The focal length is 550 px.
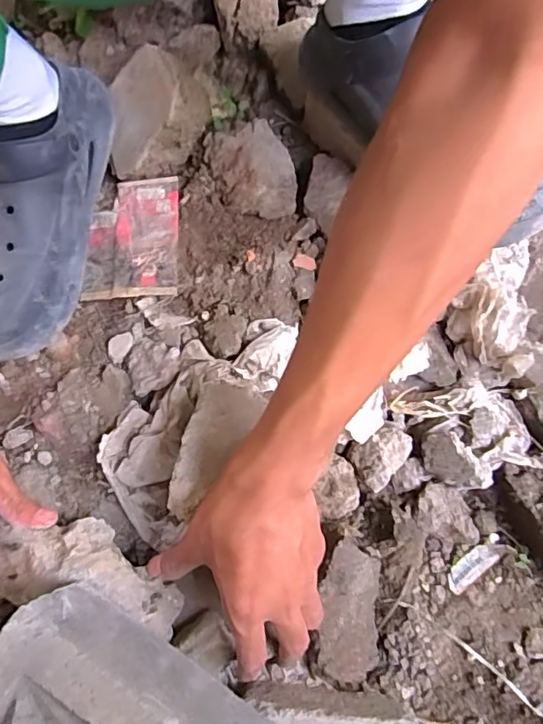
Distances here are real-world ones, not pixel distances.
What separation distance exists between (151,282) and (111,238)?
57mm

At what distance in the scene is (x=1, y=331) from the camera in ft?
1.341

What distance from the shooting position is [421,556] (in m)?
0.436

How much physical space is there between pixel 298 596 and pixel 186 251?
29.9 cm

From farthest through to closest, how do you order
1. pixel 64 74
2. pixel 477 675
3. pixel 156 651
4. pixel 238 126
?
pixel 238 126
pixel 64 74
pixel 477 675
pixel 156 651

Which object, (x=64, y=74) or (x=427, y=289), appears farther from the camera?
(x=64, y=74)

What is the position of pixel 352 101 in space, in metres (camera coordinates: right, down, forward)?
(0.062, -0.200, 0.425)

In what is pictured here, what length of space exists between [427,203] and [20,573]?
352 mm

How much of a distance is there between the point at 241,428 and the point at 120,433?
0.117 metres

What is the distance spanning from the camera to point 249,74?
55.4 cm

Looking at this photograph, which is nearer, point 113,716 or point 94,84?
point 113,716

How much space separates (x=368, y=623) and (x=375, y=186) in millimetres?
311

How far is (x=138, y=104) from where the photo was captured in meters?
0.480

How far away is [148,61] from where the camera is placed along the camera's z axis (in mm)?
472

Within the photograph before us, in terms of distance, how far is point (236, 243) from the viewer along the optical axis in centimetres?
49.4

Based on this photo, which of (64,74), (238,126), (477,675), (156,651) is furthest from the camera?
(238,126)

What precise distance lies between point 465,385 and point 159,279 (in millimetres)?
277

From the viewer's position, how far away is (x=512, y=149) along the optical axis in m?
0.215

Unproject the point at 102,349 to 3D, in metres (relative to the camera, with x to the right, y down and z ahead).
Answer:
(-0.141, -0.011, 0.462)

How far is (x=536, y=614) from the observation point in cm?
41.1

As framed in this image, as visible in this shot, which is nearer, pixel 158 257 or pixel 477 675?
pixel 477 675

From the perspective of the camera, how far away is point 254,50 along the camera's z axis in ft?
1.796

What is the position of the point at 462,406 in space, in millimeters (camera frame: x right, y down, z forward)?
(162, 38, 469)
